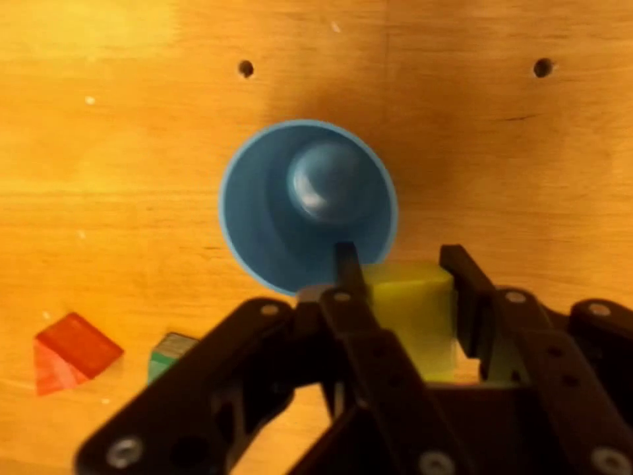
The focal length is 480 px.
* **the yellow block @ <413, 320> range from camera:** 0.152 m.
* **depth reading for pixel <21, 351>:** 0.370 m.
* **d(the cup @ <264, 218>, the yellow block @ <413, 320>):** 0.129 m.
